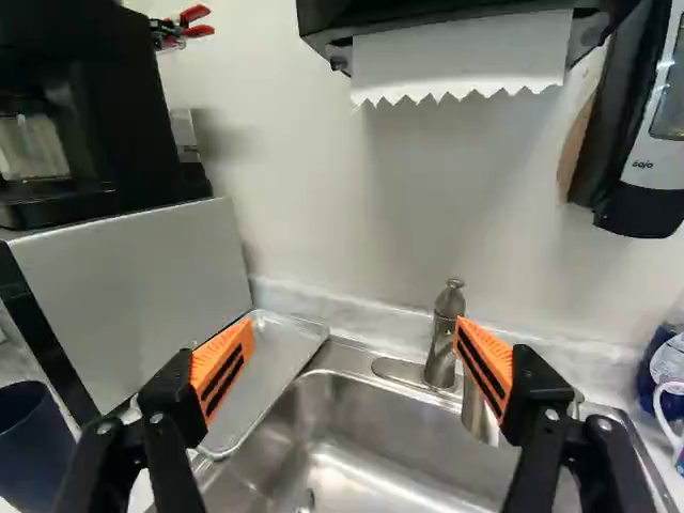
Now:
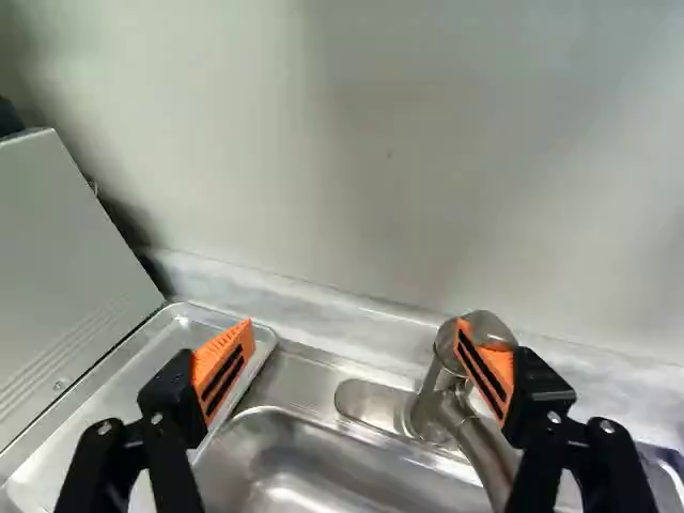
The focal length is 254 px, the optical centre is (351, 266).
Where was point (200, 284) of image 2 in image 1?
[277, 296]
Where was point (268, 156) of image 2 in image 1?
[343, 213]
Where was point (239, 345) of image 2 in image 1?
on the gripper
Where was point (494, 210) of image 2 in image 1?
[464, 239]
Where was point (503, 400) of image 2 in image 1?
on the gripper
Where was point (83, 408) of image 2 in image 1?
hidden
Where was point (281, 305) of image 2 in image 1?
[334, 308]
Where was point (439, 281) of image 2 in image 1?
[440, 286]
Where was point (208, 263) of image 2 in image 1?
[286, 281]
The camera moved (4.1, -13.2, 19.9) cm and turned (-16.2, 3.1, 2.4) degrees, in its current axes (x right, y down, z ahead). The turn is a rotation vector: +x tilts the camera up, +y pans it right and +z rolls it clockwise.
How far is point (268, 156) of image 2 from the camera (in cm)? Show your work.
Match in image 1: (343, 213)
Lens distortion: small
Without the rotation = (343, 213) rotated by (16.2, -3.1, -2.4) degrees = (323, 131)
Parallax in x = 323 - 268 = 55 px
Pixels from centre = 323 - 351 = -28 px
Depth = (focal length * move right - pixels from centre * move ahead) / parallax = (254 * 4.1 - (-28) * 19.9) / 55 = (1041.4 - (-557.2)) / 55 = 1598.6 / 55 = 29.1 cm
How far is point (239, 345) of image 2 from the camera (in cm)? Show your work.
Match in image 1: it moves with the camera, so can't triangulate
Depth: about 16.1 cm
